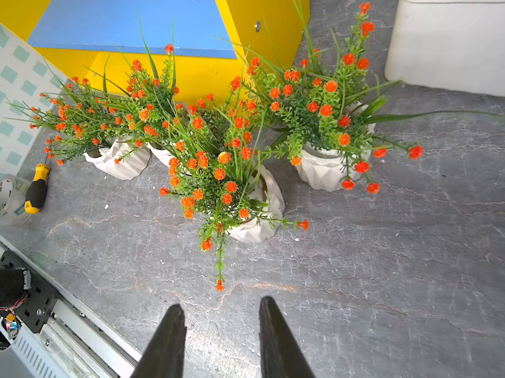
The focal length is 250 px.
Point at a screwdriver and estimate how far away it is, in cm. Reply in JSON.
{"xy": [35, 195], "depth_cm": 52.6}
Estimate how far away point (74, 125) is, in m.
0.313
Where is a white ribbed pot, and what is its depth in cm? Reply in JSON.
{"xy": [320, 168], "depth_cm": 26.9}
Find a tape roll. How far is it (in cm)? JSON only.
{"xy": [3, 211], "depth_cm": 50.9}
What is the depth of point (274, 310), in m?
0.085
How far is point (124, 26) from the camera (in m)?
0.377
